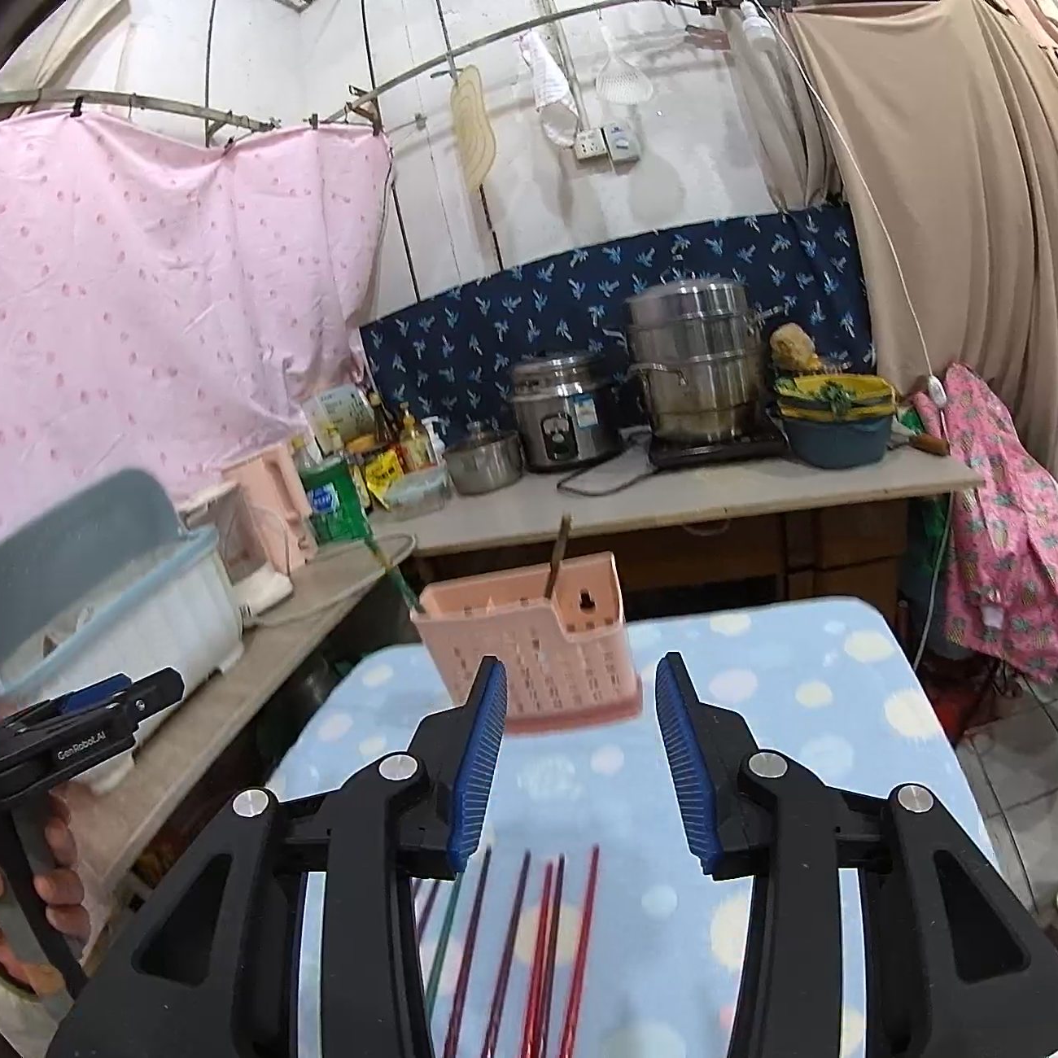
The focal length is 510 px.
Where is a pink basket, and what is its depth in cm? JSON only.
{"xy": [566, 652], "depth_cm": 43.1}
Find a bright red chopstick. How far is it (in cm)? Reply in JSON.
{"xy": [592, 876], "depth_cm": 31.0}
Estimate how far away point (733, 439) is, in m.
0.965
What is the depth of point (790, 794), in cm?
6.7
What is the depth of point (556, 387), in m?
1.070
